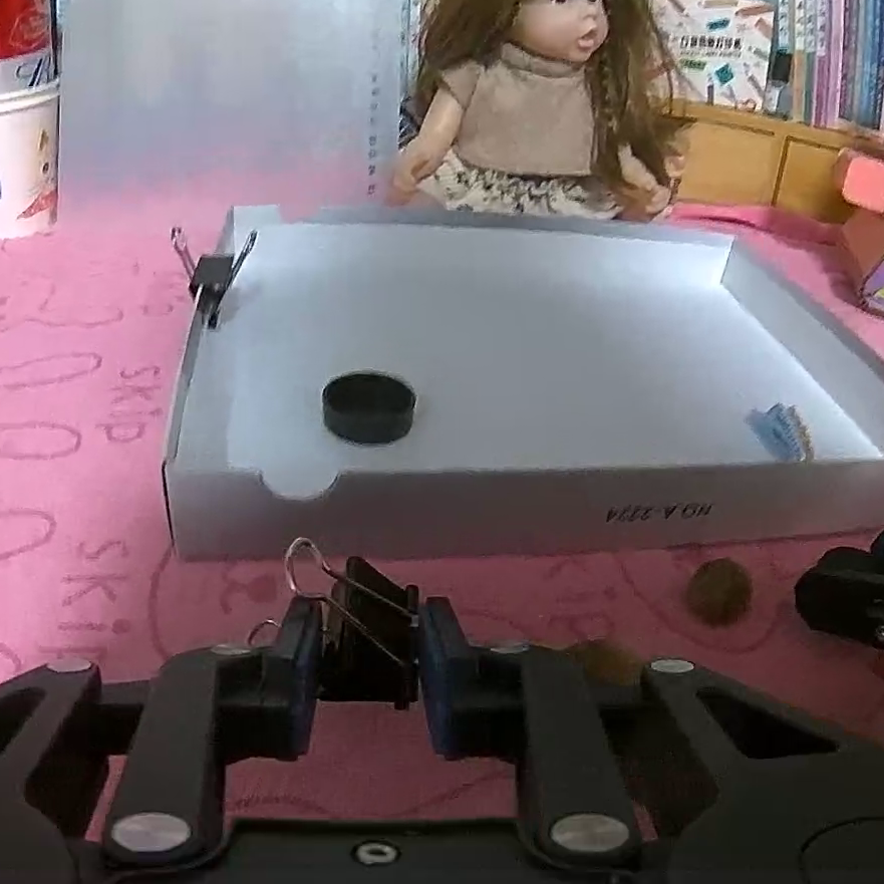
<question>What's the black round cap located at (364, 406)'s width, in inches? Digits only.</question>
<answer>1.3</answer>
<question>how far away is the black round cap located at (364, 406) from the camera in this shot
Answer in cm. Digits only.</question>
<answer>26.6</answer>
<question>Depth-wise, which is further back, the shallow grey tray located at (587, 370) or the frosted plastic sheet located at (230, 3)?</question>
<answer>frosted plastic sheet</answer>
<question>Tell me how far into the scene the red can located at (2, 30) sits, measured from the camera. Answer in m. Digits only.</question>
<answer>0.356</answer>
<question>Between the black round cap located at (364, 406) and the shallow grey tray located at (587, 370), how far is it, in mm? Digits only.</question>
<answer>112</answer>
